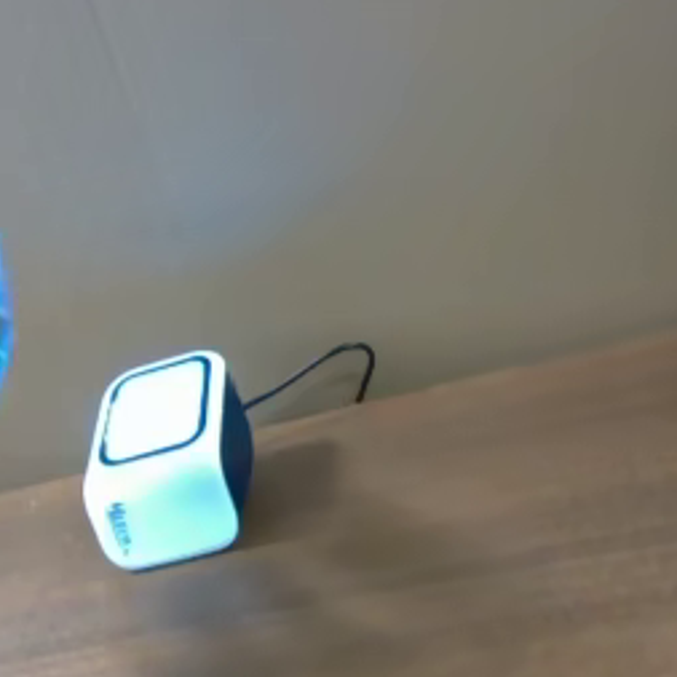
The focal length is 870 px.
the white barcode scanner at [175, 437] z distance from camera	52 centimeters
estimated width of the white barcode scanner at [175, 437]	10 centimeters
